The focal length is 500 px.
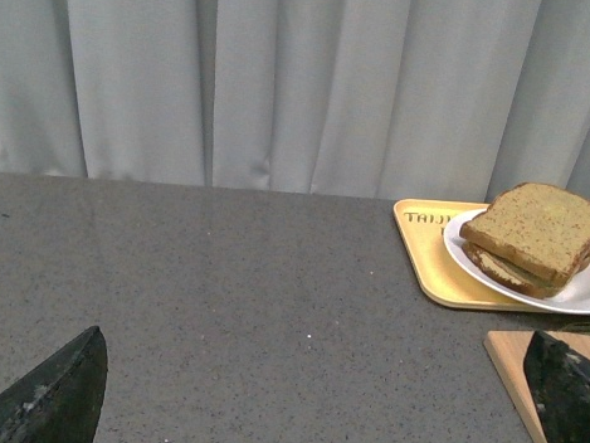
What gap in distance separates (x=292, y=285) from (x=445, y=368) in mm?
181

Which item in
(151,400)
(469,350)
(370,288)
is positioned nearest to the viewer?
(151,400)

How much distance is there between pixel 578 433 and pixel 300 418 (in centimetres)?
33.2

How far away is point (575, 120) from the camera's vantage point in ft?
2.248

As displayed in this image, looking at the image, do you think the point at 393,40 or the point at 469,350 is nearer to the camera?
the point at 469,350

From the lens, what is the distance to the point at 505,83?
0.658 meters

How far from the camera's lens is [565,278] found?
51.1 centimetres

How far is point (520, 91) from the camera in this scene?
2.258 feet

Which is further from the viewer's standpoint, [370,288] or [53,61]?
[53,61]

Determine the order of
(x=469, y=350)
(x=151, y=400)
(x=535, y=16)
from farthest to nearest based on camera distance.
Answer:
(x=535, y=16)
(x=469, y=350)
(x=151, y=400)

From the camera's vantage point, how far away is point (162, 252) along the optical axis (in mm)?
586

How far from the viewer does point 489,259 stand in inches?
21.55

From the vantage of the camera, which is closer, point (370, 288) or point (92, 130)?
point (370, 288)

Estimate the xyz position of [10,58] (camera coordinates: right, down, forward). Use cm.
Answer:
(-36.9, -21.1, 64.0)

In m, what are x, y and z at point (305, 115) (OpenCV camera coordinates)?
(0.013, -0.142, 0.688)

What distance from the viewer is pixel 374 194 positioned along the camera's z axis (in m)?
0.742

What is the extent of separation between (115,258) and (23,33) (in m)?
0.319

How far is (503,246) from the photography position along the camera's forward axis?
0.541 m

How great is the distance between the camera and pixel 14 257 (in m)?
0.554

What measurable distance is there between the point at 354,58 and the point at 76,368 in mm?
612

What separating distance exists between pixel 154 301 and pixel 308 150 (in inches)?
12.65

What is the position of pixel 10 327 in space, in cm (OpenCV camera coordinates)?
(-26.9, 10.0, 45.3)

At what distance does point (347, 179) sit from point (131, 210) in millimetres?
305
